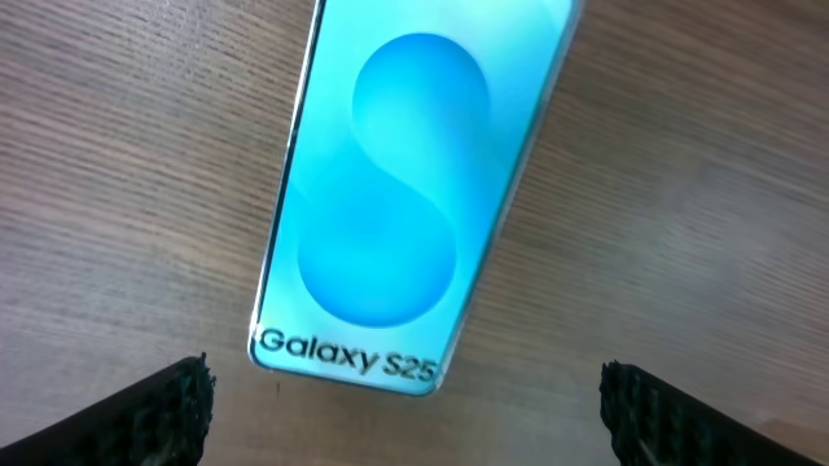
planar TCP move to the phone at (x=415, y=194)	Right 1mm; up 26mm.
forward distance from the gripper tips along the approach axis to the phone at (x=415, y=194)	53mm.
